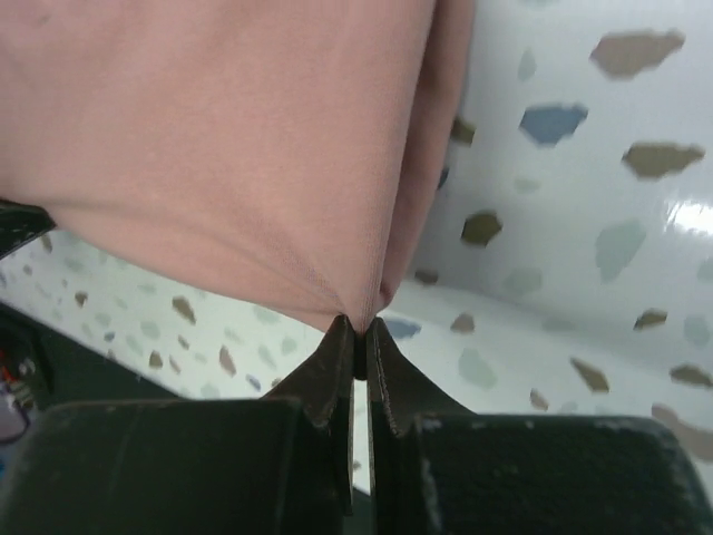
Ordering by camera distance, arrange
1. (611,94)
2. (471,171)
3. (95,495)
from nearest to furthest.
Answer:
(95,495)
(611,94)
(471,171)

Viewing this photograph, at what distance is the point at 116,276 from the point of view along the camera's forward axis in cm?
28.1

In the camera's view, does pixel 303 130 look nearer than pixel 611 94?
No

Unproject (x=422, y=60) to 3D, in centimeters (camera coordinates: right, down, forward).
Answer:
(1.8, -6.8, 13.8)

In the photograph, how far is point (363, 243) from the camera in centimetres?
14.1

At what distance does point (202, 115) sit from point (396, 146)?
8.8 cm

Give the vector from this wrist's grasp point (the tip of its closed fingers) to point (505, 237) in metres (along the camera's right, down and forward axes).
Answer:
(0.051, -0.031, 0.007)

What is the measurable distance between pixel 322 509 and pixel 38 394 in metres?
0.47

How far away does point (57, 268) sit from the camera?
31.2 centimetres

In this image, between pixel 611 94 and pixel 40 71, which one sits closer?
pixel 611 94

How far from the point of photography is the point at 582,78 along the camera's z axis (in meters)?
0.13

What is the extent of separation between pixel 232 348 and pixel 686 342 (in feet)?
0.71

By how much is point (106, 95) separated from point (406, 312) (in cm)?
16.5

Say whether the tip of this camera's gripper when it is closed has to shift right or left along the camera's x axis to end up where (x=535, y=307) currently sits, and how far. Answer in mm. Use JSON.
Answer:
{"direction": "right", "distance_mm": 64}

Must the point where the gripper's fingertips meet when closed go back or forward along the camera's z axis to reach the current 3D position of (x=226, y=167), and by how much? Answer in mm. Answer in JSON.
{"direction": "forward", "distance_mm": 29}

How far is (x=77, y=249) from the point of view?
0.29 meters

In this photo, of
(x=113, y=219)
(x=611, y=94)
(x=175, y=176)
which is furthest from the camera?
(x=113, y=219)

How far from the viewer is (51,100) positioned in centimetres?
21.1

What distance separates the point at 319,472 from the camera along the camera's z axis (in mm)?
50

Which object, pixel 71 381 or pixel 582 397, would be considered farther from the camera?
pixel 71 381

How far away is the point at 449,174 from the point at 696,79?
0.239 feet

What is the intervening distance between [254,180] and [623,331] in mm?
147

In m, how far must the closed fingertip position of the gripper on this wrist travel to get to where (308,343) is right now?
0.08

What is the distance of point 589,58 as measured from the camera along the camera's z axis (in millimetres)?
123

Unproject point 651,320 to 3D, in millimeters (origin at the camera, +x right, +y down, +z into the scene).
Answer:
(96, 15, 146)

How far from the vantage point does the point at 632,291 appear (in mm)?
145

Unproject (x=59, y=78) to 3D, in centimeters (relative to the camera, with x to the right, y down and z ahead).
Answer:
(-14.4, -9.2, 20.4)
